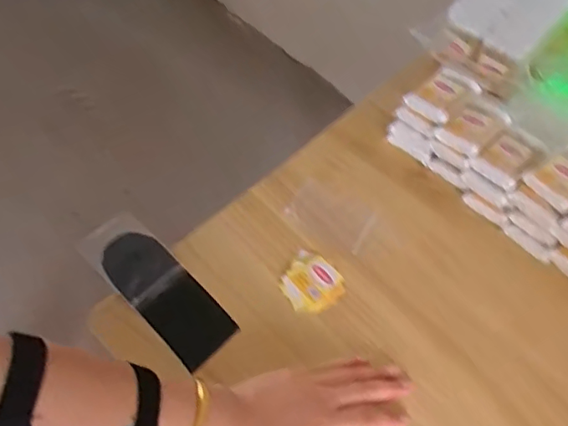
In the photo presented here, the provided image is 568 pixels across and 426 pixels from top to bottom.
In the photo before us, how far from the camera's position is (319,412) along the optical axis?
47.8cm

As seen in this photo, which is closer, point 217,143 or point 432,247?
point 432,247

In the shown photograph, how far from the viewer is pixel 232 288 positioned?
0.61 metres

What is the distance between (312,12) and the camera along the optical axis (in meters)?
1.03

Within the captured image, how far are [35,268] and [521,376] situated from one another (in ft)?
3.72

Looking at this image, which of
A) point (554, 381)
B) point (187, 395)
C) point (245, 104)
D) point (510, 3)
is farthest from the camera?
point (245, 104)

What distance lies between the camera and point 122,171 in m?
1.21

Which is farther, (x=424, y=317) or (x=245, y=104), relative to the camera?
(x=245, y=104)

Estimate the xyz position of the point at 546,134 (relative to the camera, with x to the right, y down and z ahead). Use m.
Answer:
(0.295, -0.089, 0.596)

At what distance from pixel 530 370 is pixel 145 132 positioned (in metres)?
0.85

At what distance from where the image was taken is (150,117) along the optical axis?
110.4cm

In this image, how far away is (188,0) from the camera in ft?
3.01

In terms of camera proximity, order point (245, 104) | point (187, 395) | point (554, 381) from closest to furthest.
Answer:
point (187, 395) < point (554, 381) < point (245, 104)

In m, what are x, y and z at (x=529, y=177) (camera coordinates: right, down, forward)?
(0.256, -0.037, 0.553)

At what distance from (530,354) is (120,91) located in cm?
80.7

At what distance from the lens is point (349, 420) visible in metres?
0.48

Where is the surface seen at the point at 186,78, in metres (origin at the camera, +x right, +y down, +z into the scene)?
(-0.181, -0.253, 1.052)

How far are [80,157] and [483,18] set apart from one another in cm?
83.5

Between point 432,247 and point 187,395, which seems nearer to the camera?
point 187,395

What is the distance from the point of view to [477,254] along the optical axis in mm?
608

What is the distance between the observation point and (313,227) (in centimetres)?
61.5

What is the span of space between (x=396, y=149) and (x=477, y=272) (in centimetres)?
17.4

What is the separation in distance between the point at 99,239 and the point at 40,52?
0.46 m
